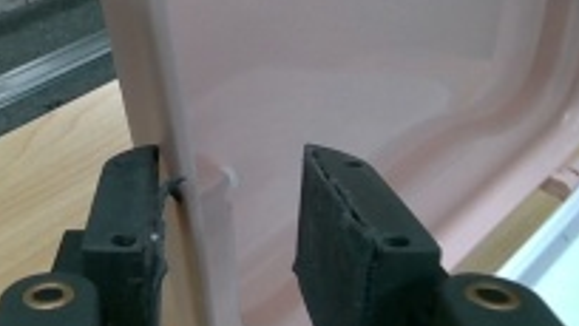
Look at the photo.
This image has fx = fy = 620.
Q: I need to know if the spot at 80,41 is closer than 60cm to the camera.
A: no
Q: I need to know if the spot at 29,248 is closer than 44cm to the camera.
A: yes
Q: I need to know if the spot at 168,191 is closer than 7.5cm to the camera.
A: no
